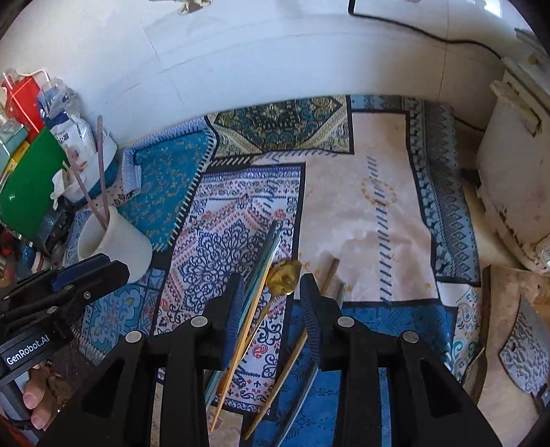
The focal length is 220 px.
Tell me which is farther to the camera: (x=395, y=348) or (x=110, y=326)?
(x=110, y=326)

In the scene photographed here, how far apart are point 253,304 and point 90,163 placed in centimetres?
43.6

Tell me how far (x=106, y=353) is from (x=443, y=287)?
476 mm

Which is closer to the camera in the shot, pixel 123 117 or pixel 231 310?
pixel 231 310

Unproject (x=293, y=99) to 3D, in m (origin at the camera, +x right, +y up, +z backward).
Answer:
(0.031, 0.199, -0.311)

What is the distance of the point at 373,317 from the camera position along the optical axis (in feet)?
0.639

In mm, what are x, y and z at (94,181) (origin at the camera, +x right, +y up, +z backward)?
(-387, 92, -348)

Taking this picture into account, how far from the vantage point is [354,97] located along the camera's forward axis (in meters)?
0.278

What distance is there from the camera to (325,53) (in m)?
0.231

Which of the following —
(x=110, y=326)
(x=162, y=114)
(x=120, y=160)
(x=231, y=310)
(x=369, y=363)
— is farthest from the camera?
(x=120, y=160)

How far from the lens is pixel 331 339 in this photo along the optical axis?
0.073 meters

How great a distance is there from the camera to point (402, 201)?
25.3 cm

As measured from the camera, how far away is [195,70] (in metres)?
0.278

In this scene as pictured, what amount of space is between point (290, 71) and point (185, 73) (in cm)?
17.4

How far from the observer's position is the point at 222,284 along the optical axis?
0.250m

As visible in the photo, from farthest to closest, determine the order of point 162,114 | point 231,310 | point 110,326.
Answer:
point 162,114 > point 110,326 > point 231,310

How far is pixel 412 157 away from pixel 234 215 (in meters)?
0.284

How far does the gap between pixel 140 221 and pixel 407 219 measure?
0.414m

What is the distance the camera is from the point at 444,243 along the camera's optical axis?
0.211 m

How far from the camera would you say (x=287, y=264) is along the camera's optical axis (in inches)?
9.60

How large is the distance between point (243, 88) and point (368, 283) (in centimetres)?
33.3

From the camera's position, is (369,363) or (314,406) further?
(314,406)

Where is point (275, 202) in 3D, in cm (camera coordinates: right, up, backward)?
(0.1, 2.9, -29.3)
